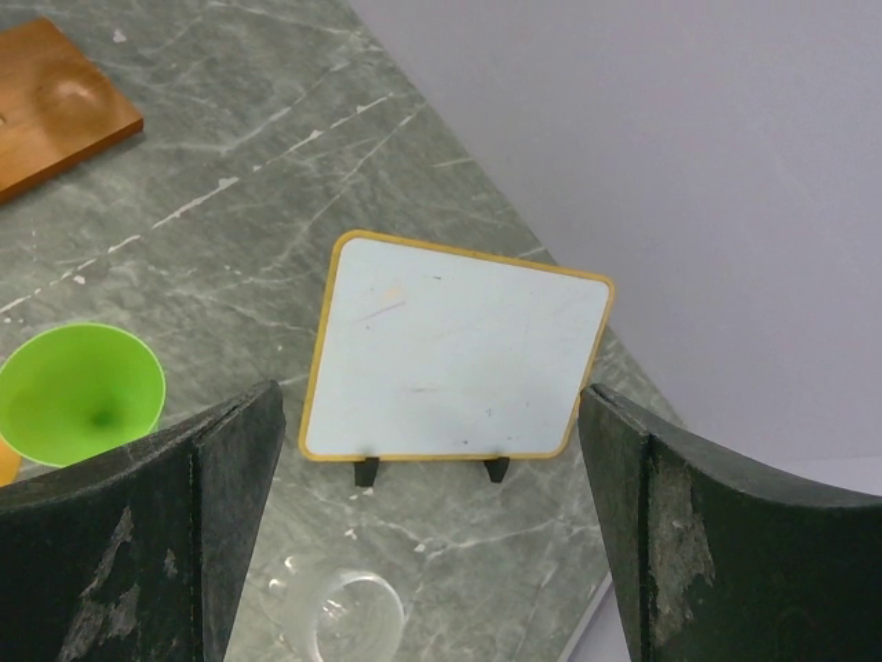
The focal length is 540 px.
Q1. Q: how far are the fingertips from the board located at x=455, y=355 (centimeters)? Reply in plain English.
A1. The board located at x=455, y=355 sits 36.3 cm from the gripper's fingertips.

